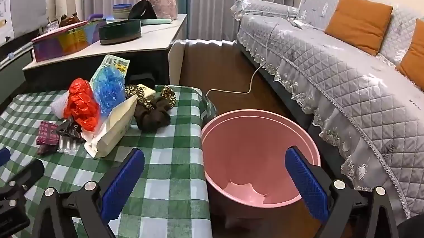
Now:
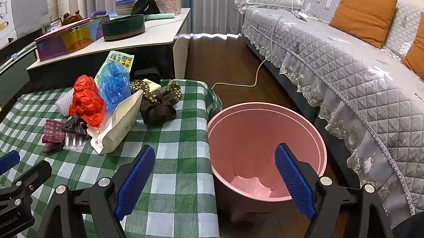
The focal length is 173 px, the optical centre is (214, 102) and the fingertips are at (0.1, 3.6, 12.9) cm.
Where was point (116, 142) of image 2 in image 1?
[110, 146]
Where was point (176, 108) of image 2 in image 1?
[170, 114]
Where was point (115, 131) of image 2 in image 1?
[109, 136]
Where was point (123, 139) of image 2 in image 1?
[117, 144]
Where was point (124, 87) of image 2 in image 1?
[118, 92]
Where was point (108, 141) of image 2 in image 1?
[102, 145]
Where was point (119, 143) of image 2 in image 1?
[113, 148]
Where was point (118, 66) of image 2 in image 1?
[114, 70]
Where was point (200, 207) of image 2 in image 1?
[193, 212]
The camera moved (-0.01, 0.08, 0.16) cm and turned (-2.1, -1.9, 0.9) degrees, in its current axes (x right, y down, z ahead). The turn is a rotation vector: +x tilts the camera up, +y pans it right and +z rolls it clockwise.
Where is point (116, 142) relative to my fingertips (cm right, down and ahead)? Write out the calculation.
Match in image 1: (110, 146)
Lens distortion: too large to triangulate
Depth by eye ≈ 22.1 cm
Right of the camera ≈ -14.4 cm
Down from the camera ≈ 5.9 cm
From the fingertips = (right, down, depth) − fingertips = (-14.4, 5.9, 22.1) − (0.1, 3.6, 12.9) = (-14.5, 2.3, 9.2) cm
Would closing now pinch that exact spot? no
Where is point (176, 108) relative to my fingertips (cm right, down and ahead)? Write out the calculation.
Match in image 1: (170, 114)
Lens distortion: small
Without the rotation = (170, 114) rotated by (2.1, 1.9, -0.9) degrees = (176, 108)
Disparity in x = 176 − 176 = 0 px, too small to triangulate
Depth by eye ≈ 33.1 cm
Right of the camera = (x − centre x) × depth ÷ focal length = (176 − 214) × 33.1 ÷ 173 = -7.3 cm
Down from the camera = (y − centre y) × depth ÷ focal length = (108 − 102) × 33.1 ÷ 173 = 1.1 cm
From the fingertips = (right, down, depth) − fingertips = (-7.3, 1.1, 33.1) − (0.1, 3.6, 12.9) = (-7.4, -2.5, 20.2) cm
Would closing now pinch that exact spot? no
